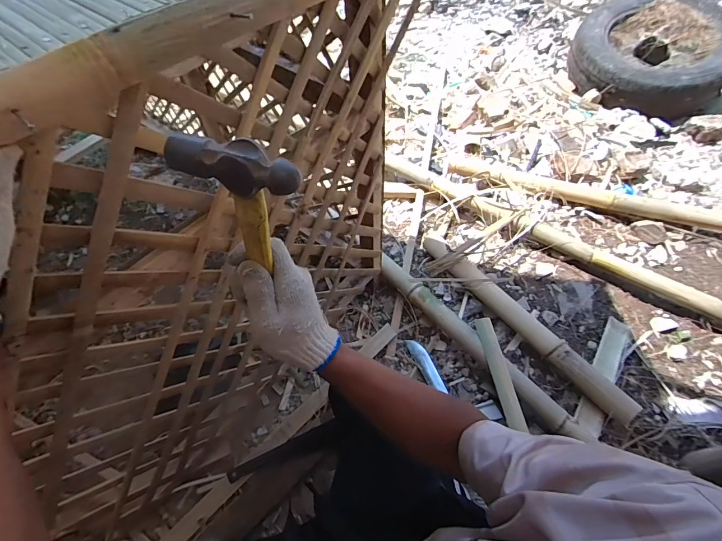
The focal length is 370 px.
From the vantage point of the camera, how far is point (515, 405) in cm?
81.5

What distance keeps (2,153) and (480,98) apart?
152.4 centimetres

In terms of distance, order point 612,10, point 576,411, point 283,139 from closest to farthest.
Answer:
point 283,139 < point 576,411 < point 612,10

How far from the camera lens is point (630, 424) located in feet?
2.809

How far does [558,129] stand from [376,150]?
99.3 centimetres

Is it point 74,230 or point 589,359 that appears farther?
point 589,359

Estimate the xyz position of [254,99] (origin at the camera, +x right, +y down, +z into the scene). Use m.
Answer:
(-0.118, -0.189, 0.415)

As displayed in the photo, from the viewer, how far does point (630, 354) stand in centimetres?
93.5

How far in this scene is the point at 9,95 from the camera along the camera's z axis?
0.831 ft

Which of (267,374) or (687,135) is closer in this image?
(267,374)

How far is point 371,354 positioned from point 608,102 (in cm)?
132.0

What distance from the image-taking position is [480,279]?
977mm

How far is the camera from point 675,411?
0.859m

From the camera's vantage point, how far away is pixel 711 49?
1400mm

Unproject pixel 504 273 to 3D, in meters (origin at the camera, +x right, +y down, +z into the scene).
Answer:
(0.406, 0.007, 1.061)

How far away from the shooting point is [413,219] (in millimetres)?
1178

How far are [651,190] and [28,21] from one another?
156.9cm

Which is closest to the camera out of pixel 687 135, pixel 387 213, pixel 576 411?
pixel 576 411

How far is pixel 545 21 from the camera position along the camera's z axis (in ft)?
6.242

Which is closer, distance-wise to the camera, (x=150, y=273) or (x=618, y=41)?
(x=150, y=273)

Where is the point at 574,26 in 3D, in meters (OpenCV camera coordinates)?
(1.076, -1.231, 1.886)

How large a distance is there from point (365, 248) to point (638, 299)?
751mm

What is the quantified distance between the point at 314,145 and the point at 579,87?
4.738 feet
